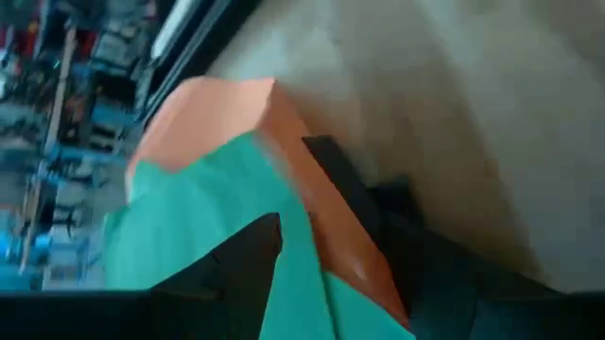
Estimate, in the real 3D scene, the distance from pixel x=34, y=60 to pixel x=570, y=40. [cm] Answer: ~387.8 cm
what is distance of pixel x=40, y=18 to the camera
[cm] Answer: ~275.7 cm
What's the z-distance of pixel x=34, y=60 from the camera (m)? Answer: ~2.806 m
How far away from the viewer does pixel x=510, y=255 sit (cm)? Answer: ~10.1 cm
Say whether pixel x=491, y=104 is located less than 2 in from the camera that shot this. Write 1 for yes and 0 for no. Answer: 0
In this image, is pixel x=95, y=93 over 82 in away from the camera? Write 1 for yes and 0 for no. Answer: 1
